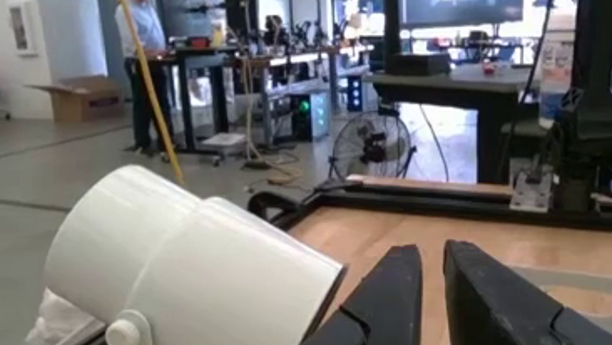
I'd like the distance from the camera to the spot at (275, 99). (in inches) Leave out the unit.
195.4
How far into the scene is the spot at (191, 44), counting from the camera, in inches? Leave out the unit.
180.2
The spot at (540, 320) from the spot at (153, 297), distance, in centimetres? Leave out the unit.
26.4
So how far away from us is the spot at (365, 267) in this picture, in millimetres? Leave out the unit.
622
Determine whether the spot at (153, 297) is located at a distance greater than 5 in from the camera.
yep
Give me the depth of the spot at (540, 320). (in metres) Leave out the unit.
0.068
